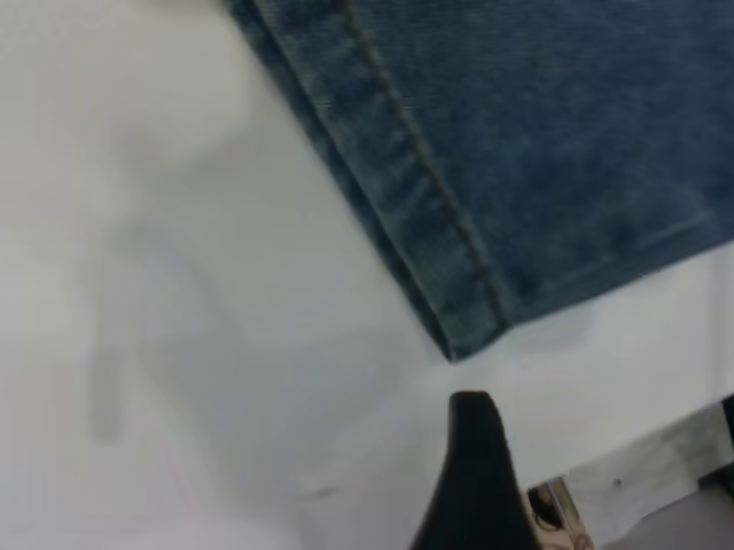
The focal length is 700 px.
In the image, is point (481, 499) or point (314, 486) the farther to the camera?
point (314, 486)

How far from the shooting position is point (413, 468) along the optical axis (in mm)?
165

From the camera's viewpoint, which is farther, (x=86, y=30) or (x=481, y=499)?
(x=86, y=30)

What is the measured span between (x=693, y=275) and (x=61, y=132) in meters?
0.136

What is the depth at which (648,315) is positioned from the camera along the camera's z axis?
158mm

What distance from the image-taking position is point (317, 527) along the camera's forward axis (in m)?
0.168

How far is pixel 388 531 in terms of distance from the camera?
17.0 cm

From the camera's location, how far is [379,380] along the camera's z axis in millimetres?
158

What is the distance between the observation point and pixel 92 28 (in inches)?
5.21

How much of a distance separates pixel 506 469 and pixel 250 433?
3.01 inches

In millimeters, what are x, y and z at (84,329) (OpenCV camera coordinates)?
(-61, 10, 150)

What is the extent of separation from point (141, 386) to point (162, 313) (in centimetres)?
1.8

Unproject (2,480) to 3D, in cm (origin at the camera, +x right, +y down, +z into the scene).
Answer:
(-8.5, 4.5, 16.2)

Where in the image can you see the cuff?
(459, 311)

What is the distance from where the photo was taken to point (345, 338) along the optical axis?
6.09 inches

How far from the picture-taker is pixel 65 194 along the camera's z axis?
0.143 metres

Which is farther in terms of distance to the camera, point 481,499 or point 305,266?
point 305,266
